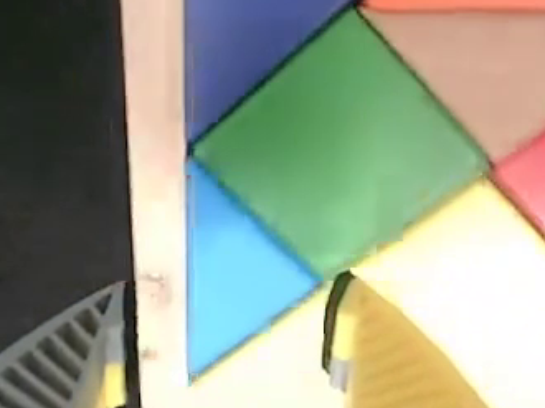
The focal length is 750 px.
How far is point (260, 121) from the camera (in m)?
0.13
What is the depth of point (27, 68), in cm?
13.6
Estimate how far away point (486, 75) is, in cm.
12.4
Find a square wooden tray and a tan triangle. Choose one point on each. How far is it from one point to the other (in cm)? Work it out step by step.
Square wooden tray: at (144, 53), depth ≈ 13.2 cm
Tan triangle: at (522, 70), depth ≈ 12.3 cm
Difference in the image plane ≈ 6.2 cm
Depth difference = 13.2 − 12.3 = 0.9 cm
Distance = √(difference in the image plane² + depth difference²) = √(6.2² + 0.9²) = 6.3 cm
